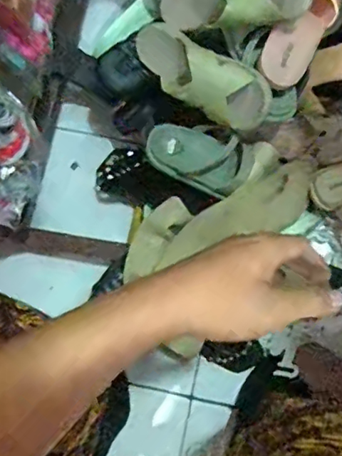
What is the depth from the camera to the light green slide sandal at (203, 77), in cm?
71.5
